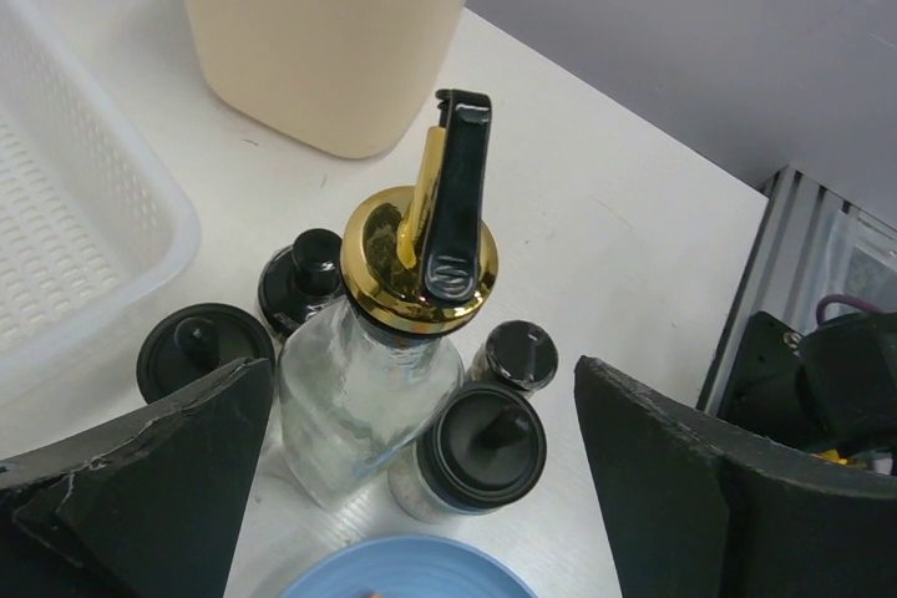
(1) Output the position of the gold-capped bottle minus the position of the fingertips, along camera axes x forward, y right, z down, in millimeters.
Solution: (0, -14, -3)
